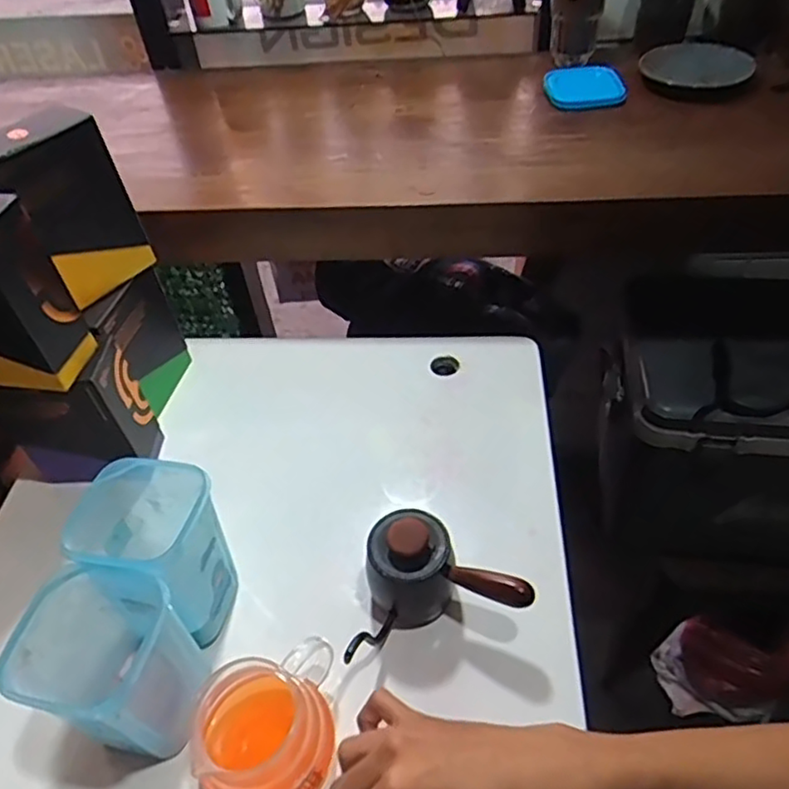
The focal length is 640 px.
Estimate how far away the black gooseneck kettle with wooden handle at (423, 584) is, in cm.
55.0
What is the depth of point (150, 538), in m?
0.49
